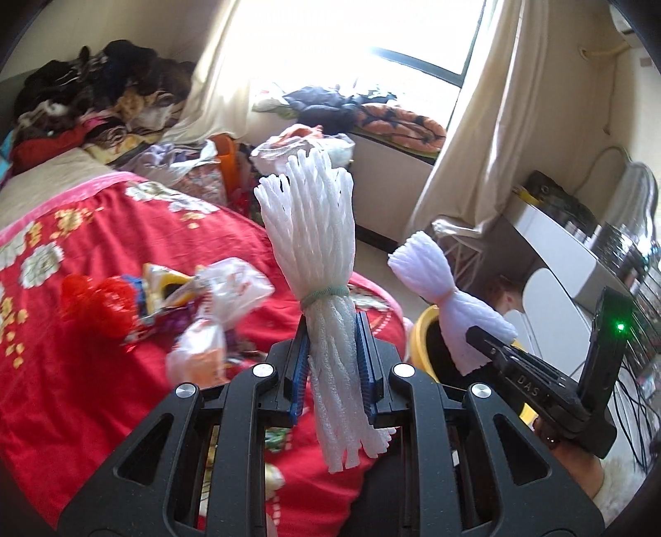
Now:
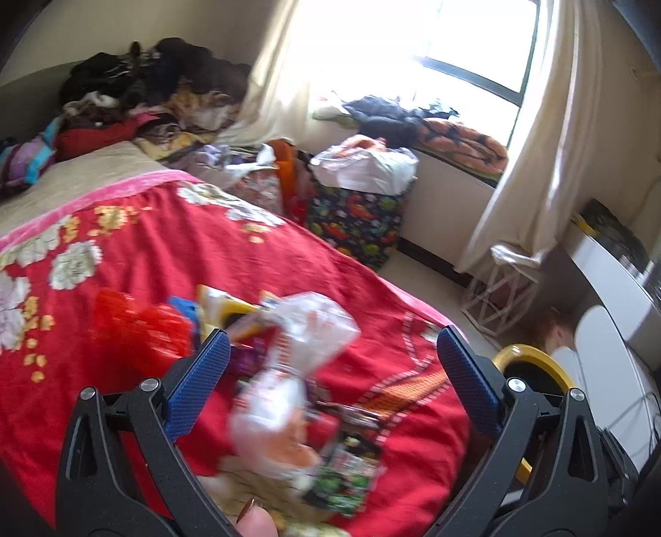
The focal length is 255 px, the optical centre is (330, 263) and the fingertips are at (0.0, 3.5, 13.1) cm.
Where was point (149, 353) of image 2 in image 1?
[105, 311]
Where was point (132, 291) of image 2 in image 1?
[90, 275]
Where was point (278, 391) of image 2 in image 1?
[202, 334]
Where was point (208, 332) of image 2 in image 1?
[151, 300]
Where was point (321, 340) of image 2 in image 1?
[240, 296]
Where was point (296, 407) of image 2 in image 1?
[218, 347]
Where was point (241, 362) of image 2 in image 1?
[179, 322]
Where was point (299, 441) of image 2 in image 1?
[221, 376]
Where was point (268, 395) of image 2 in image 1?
[193, 336]
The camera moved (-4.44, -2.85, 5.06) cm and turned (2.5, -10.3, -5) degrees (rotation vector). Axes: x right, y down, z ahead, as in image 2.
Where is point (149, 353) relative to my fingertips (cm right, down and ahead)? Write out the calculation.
Match in image 1: (105, 311)
Lens distortion: too large to triangulate
Depth by eye ≈ 13.3 cm
Right of the camera ≈ -12.3 cm
Down from the camera ≈ 6.1 cm
From the fingertips = (right, down, depth) − fingertips = (-12.3, 6.1, 13.3) − (0.0, 3.5, 13.1) = (-12.3, 2.6, 0.2) cm
If I closed now, would that point be between the fingertips? no
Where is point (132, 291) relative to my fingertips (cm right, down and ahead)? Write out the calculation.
Match in image 1: (90, 275)
Lens distortion: too large to triangulate
Depth by eye ≈ 23.1 cm
Right of the camera ≈ -23.2 cm
Down from the camera ≈ 3.4 cm
From the fingertips = (right, down, depth) − fingertips = (-23.2, 3.4, 23.1) − (0.0, 3.5, 13.1) = (-23.2, -0.1, 10.0) cm
If I closed now, would that point be between the fingertips? no
